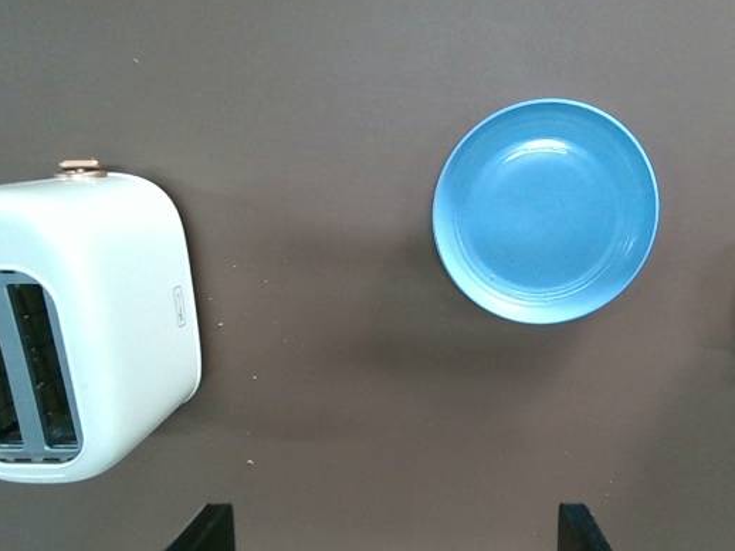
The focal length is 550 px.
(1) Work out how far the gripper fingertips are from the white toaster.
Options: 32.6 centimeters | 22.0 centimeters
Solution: 32.6 centimeters
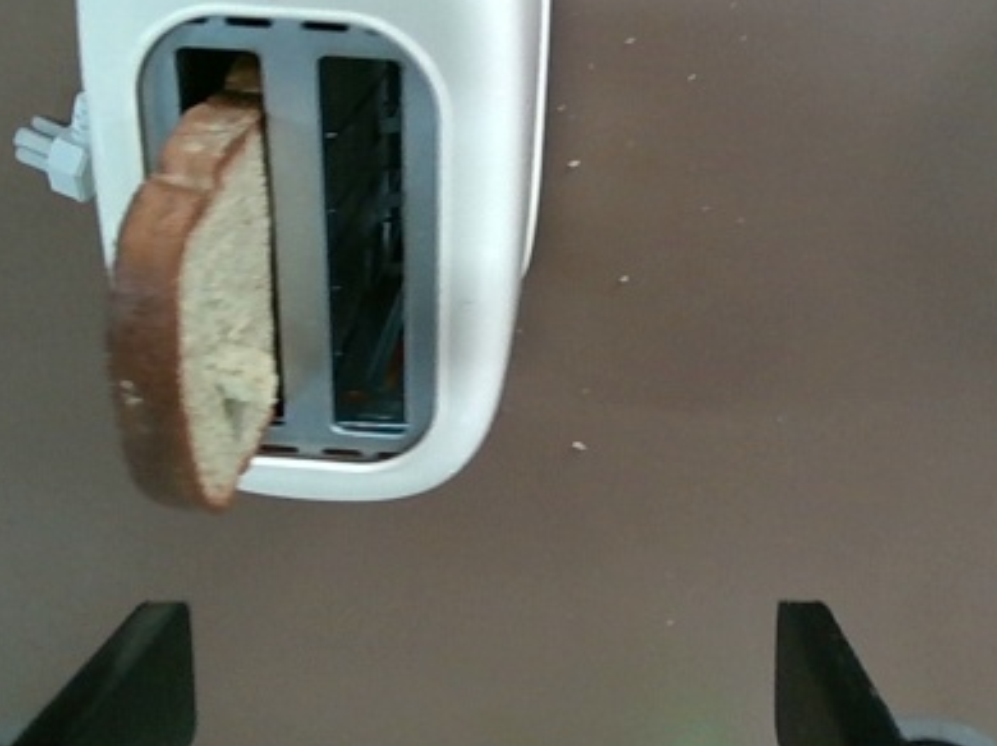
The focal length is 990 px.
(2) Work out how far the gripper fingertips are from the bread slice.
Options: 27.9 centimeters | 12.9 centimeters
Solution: 12.9 centimeters
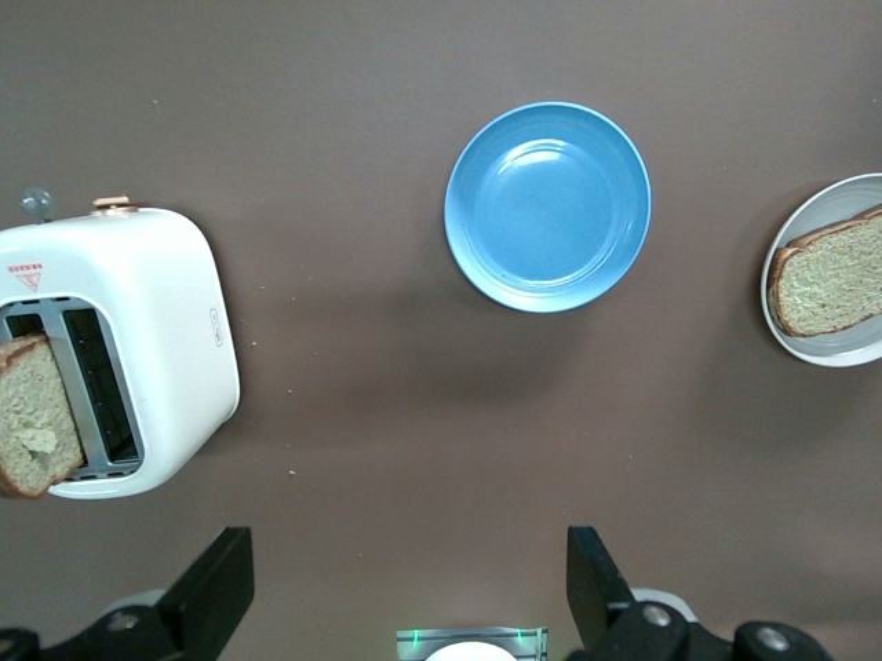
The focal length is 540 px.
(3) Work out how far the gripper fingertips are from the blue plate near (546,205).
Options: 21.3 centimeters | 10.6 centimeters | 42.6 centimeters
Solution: 42.6 centimeters
